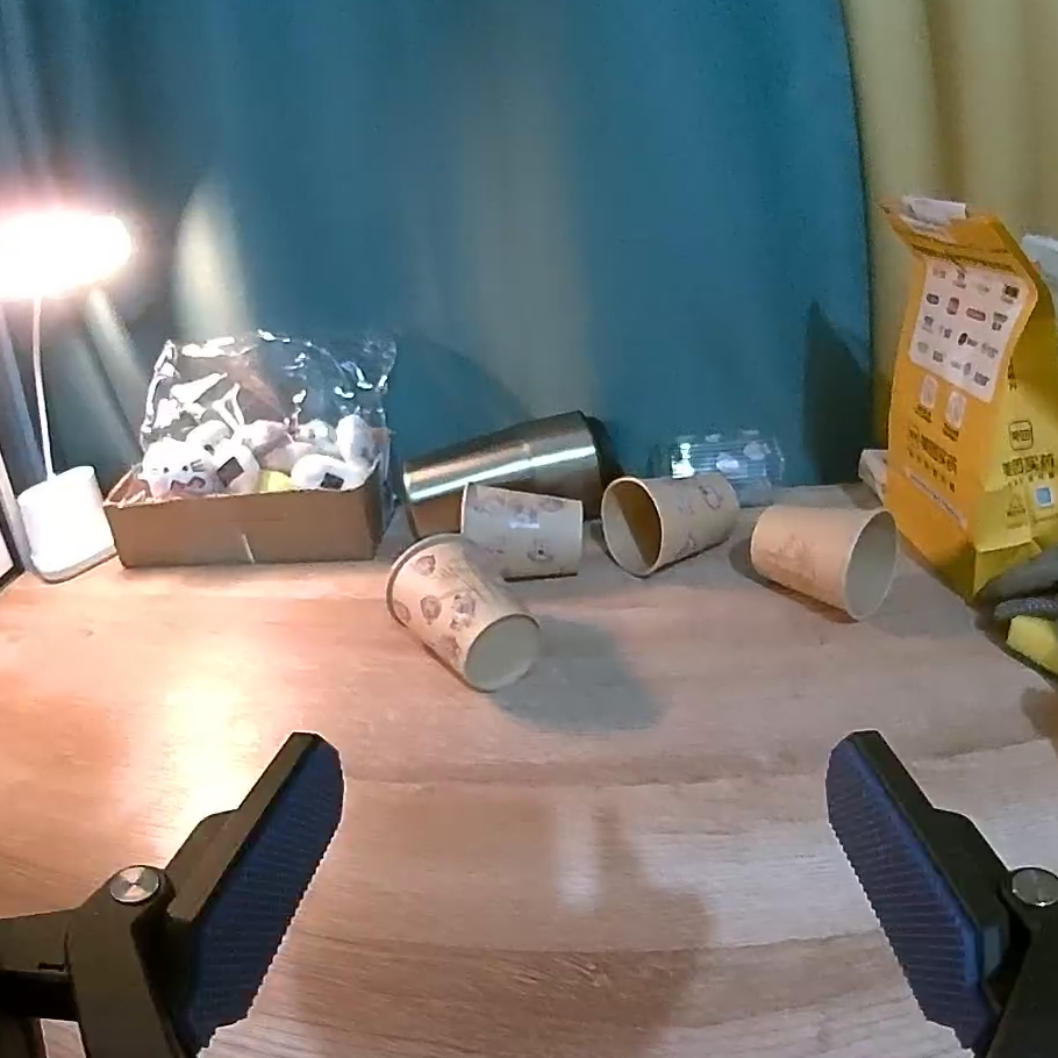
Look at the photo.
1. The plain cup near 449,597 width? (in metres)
0.059 metres.
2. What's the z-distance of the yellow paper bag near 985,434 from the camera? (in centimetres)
39.6 centimetres.
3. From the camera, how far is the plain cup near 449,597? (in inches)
15.6 inches.
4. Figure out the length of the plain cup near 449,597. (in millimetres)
102 millimetres.
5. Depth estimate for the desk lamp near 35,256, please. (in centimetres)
41.7 centimetres.
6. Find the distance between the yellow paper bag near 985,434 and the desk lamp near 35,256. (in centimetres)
71.7 centimetres.
